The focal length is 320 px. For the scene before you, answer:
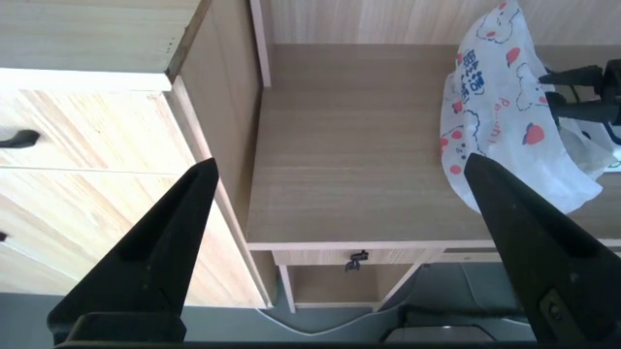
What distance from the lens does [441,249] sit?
1.768 ft

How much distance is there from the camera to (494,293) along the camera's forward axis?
1.11 metres

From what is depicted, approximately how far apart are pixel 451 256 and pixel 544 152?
243mm

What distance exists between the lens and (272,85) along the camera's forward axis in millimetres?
638

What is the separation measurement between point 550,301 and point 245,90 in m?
0.52

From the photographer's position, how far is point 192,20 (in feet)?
1.03

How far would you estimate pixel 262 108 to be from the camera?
1.981 ft

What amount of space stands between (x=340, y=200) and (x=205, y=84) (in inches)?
10.01

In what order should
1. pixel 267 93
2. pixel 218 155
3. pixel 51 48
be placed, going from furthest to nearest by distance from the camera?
pixel 267 93
pixel 218 155
pixel 51 48

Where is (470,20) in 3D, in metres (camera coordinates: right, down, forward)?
(0.341, -0.339, 0.673)

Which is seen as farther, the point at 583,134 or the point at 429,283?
the point at 429,283

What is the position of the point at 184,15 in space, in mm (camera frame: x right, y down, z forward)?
(-120, -163, 315)

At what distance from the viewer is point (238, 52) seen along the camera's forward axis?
48.0 centimetres

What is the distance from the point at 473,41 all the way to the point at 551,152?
256 mm

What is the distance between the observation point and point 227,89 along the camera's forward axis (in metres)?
0.43

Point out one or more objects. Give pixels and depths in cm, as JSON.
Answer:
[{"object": "counter", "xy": [350, 136], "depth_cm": 56.9}]

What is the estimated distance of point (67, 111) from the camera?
0.31m

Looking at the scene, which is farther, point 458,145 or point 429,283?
point 429,283
